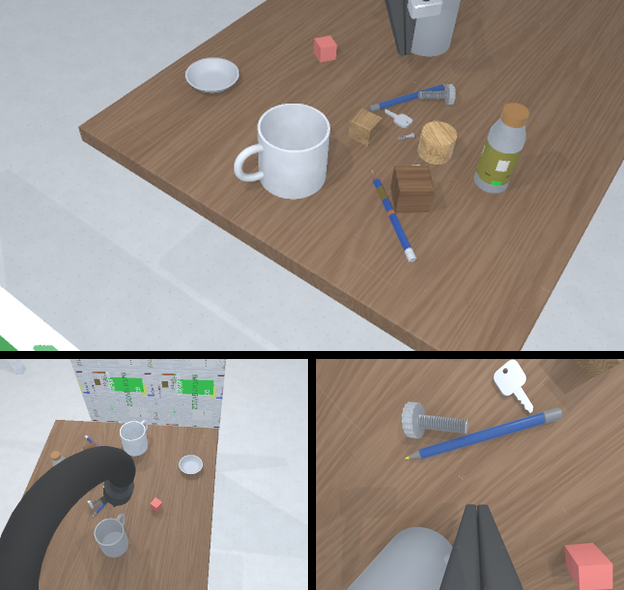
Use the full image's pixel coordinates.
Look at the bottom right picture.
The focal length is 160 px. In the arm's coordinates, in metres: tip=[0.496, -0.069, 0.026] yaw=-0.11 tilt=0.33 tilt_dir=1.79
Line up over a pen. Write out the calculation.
Pen: pixel (489, 433)
Where the gripper would land: (479, 490)
Gap right in the picture ≈ 0.007 m
Gap up in the picture ≈ 0.055 m
Picture right, in the arm's axes = (cos(yaw), sin(yaw)) = (cos(-0.11), sin(-0.11)) = (0.994, -0.110)
Picture up, in the arm's axes = (-sin(yaw), cos(yaw)) = (0.110, 0.994)
Move = gap right · picture right + gap up · picture up = 0.007 · (0.994, -0.110) + 0.055 · (0.110, 0.994) = (0.013, 0.054) m
Goal = tip + move = (0.496, -0.069) + (0.013, 0.054) = (0.509, -0.015) m
Length of the move = √(0.013² + 0.054²) = 0.056 m
Lined up before the move (within 0.02 m)? 0.056 ≥ 0.02, so no
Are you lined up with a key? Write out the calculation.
Key: pixel (512, 382)
Where the gripper would land: (479, 490)
Gap right in the picture ≈ 0.025 m
Gap up in the picture ≈ 0.095 m
Picture right, in the arm's axes = (cos(yaw), sin(yaw)) = (cos(-0.11), sin(-0.11)) = (0.994, -0.110)
Picture up, in the arm's axes = (-sin(yaw), cos(yaw)) = (0.110, 0.994)
Move = gap right · picture right + gap up · picture up = 0.025 · (0.994, -0.110) + 0.095 · (0.110, 0.994) = (0.035, 0.092) m
Goal = tip + move = (0.496, -0.069) + (0.035, 0.092) = (0.531, 0.023) m
Length of the move = √(0.035² + 0.092²) = 0.098 m
Lined up (within 0.02 m)? 0.098 ≥ 0.02, so no
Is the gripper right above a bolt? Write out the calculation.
Bolt: pixel (427, 422)
Where the gripper would land: (479, 490)
Gap right in the picture ≈ -0.043 m
Gap up in the picture ≈ 0.064 m
Picture right, in the arm's axes = (cos(yaw), sin(yaw)) = (cos(-0.11), sin(-0.11)) = (0.994, -0.110)
Picture up, in the arm's axes = (-sin(yaw), cos(yaw)) = (0.110, 0.994)
Move = gap right · picture right + gap up · picture up = -0.043 · (0.994, -0.110) + 0.064 · (0.110, 0.994) = (-0.036, 0.068) m
Goal = tip + move = (0.496, -0.069) + (-0.036, 0.068) = (0.460, -0.001) m
Length of the move = √((-0.036)² + 0.068²) = 0.077 m
Lined up (within 0.02 m)? 0.077 ≥ 0.02, so no
